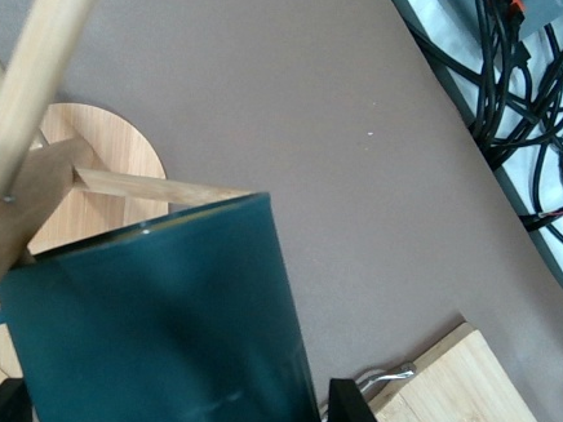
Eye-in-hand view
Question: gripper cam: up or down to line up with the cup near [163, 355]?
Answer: up

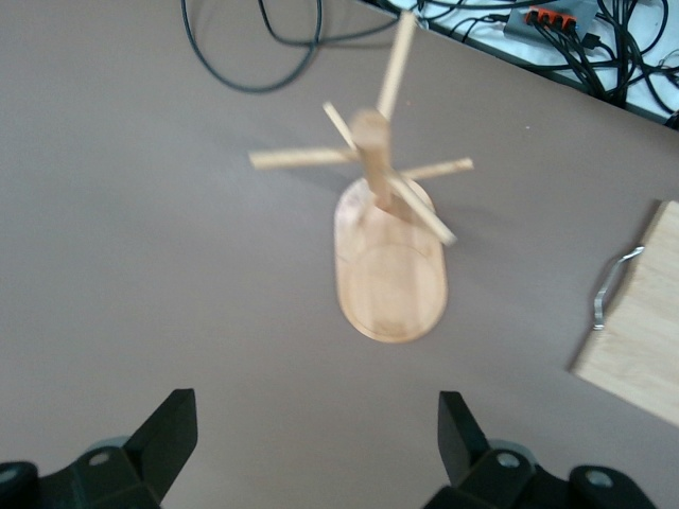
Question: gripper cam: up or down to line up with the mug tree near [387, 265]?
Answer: up

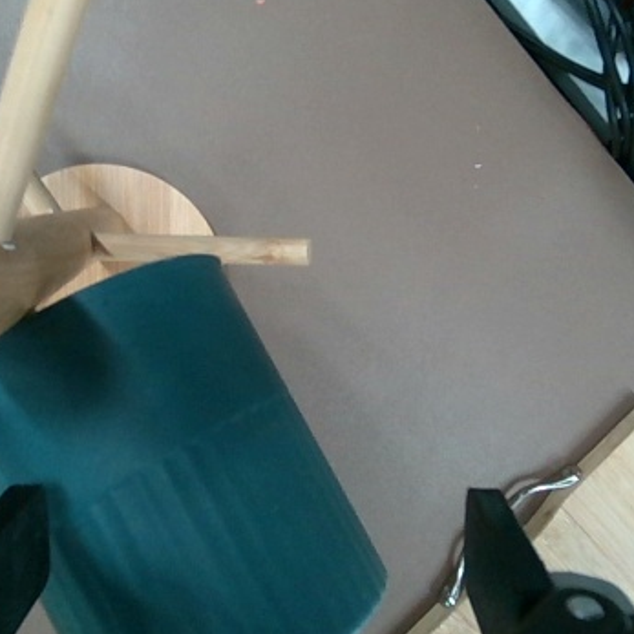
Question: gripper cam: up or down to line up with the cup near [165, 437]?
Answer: up

